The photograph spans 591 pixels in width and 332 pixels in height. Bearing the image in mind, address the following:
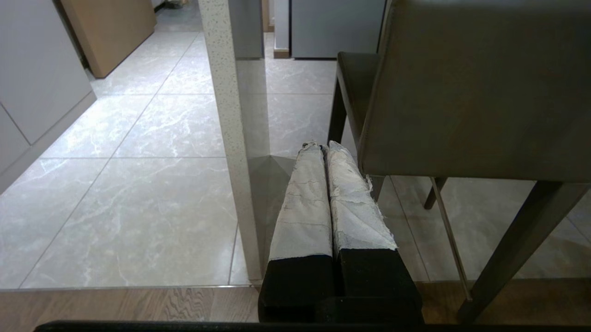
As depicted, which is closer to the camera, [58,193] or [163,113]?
[58,193]

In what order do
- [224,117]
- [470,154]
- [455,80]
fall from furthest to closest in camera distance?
[224,117]
[470,154]
[455,80]

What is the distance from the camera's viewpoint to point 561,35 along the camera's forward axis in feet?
1.035

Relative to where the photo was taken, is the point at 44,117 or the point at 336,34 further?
the point at 336,34

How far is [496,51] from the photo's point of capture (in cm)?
33.1

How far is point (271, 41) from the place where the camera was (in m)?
2.393

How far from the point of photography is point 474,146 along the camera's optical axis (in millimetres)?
419

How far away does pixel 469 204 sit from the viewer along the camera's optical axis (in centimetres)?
112.0

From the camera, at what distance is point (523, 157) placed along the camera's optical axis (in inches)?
16.82

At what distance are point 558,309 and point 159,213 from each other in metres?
1.270

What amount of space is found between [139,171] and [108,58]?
1.176m

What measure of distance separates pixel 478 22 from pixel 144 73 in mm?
2099

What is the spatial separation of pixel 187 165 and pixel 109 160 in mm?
341

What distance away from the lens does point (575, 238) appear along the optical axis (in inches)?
39.77

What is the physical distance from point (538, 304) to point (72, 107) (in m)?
2.048

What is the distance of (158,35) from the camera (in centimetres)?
252.7

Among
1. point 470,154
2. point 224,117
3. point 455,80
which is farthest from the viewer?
point 224,117

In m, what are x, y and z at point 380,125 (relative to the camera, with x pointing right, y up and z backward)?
(0.113, 0.060, -0.403)

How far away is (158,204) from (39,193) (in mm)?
478

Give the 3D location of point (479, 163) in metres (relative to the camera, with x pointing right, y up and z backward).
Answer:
(0.271, 0.010, -0.439)

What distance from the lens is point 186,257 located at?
0.933 meters

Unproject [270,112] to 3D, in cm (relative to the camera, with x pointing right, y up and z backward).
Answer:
(-13.9, 31.2, -161.7)

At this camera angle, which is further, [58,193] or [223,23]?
[58,193]
